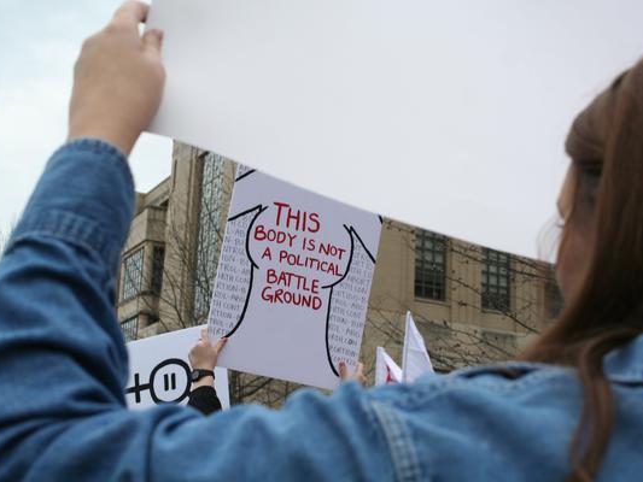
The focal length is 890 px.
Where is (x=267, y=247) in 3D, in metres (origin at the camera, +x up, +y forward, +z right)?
(-0.03, 4.66, -0.28)

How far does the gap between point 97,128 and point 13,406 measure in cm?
30

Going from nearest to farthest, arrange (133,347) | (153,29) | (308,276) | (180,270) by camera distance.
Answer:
(153,29)
(308,276)
(133,347)
(180,270)

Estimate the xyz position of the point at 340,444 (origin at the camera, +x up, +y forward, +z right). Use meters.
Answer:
(-0.18, 0.78, 0.02)

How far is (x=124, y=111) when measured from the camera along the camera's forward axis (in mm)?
947

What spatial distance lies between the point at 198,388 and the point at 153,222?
24.6 meters

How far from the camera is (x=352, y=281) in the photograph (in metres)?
4.73

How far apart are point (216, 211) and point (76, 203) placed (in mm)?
19682

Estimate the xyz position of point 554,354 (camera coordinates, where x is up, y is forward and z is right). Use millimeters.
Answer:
(-115, 905, 235)

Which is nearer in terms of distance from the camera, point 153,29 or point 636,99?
point 636,99

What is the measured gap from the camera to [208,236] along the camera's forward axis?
64.0ft

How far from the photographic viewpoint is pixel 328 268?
4.69m

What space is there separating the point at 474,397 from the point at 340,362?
147 inches

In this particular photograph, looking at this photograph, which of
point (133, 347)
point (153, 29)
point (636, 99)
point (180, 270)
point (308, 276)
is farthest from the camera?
point (180, 270)

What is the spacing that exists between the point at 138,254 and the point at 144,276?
3.18 metres

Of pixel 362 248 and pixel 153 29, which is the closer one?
pixel 153 29

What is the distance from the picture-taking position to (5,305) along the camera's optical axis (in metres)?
0.80

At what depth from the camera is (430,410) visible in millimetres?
807

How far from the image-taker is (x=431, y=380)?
85cm

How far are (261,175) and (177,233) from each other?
50.6 ft

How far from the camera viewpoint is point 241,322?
14.5 ft

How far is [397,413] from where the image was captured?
31.2 inches

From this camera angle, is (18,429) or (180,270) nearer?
(18,429)
